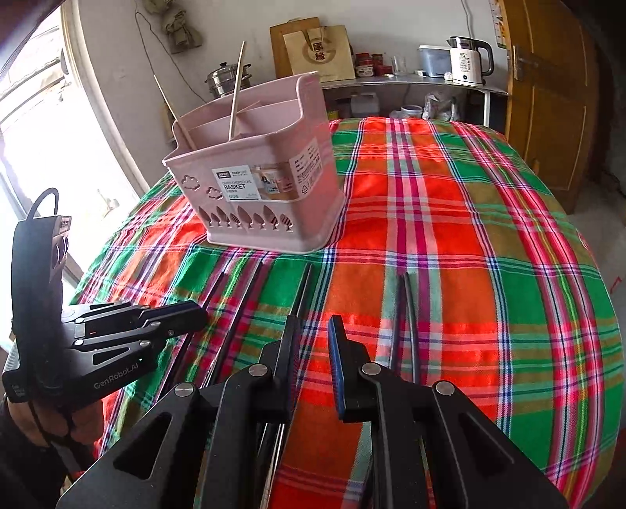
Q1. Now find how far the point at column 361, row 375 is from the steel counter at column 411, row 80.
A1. Approx. 118.1 cm

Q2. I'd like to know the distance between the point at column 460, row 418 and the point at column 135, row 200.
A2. Approx. 164.2 cm

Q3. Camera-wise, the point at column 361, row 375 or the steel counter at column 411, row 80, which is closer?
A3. The point at column 361, row 375

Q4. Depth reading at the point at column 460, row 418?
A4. Approx. 5.2 cm

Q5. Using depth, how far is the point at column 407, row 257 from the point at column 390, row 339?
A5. Approx. 7.0 cm

